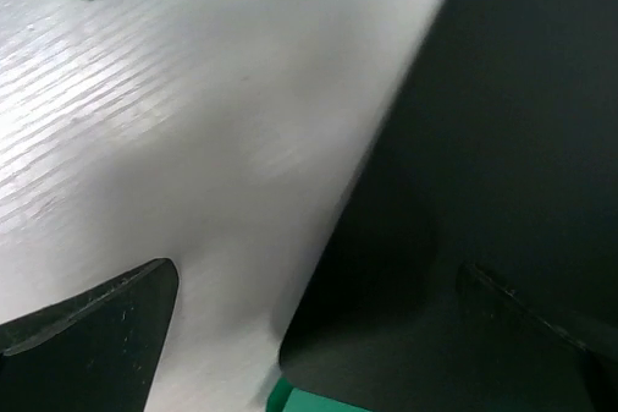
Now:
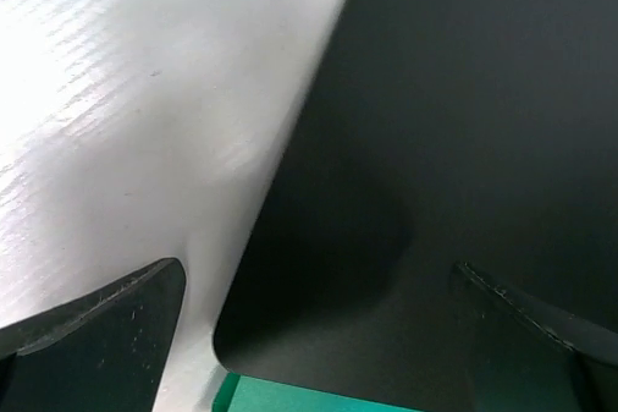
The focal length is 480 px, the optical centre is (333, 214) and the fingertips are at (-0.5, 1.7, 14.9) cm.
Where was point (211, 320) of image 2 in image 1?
[272, 320]
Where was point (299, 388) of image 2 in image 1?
[338, 401]
